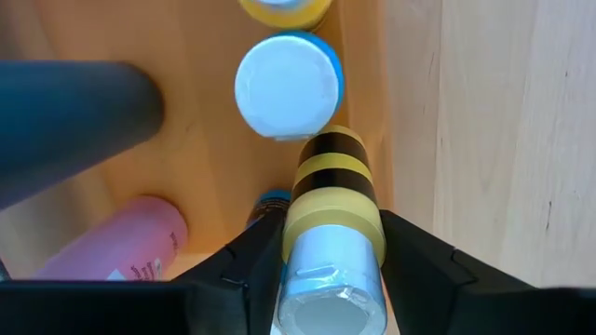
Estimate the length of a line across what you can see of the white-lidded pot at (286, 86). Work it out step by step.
Physical size ~ 2.7 cm
Edges: (289, 31), (289, 139)
Size in pixels = 139 - 31 = 108 px
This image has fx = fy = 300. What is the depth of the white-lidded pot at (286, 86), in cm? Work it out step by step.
Depth = focal length * physical size / size in pixels = 300 * 2.7 / 108 = 7.5 cm
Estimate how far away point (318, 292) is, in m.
0.066
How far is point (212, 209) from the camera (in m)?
0.203
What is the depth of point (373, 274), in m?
0.073
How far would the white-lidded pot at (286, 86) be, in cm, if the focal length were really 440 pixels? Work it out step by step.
Depth = focal length * physical size / size in pixels = 440 * 2.7 / 108 = 11.0 cm
